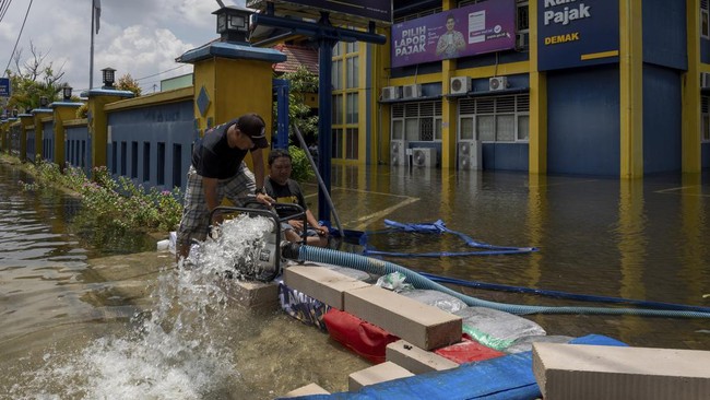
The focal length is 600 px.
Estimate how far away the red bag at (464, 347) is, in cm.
310.5
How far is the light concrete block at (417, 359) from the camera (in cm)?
307.2
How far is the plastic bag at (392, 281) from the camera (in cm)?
420.3
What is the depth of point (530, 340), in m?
3.289
